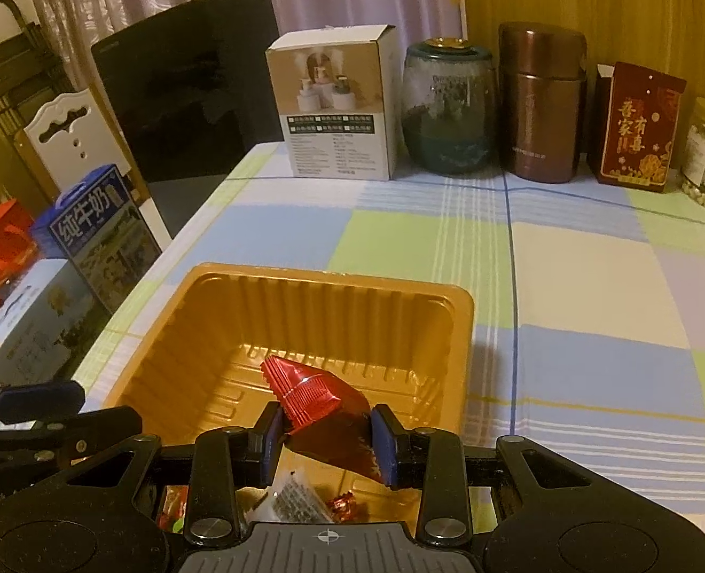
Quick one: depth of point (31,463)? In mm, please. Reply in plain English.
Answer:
From where the picture was taken, point (31,463) is about 82 mm away.
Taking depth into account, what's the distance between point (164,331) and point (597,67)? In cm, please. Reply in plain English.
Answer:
Measured in 3D, the distance from point (164,331) to point (597,67) is 56.6 cm.
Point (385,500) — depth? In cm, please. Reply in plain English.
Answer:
The camera sees point (385,500) at a depth of 21.9 cm.
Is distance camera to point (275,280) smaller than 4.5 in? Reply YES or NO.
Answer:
NO
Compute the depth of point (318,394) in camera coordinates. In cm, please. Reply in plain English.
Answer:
From the lens, point (318,394) is about 12.8 cm away.
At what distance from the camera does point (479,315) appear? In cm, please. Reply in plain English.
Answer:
Point (479,315) sits 32.0 cm from the camera.
